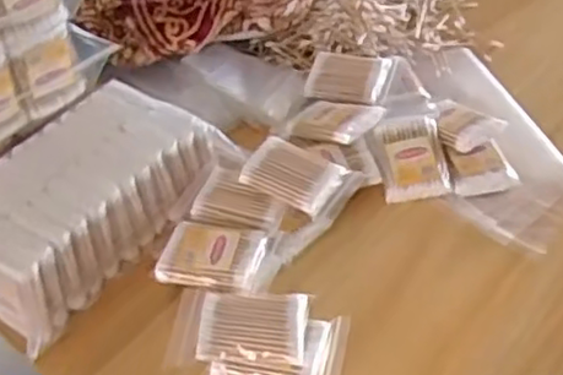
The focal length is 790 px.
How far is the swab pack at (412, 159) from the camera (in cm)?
71.1
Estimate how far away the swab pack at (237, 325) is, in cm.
57.1
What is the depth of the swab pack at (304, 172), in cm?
67.2
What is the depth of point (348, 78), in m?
0.804
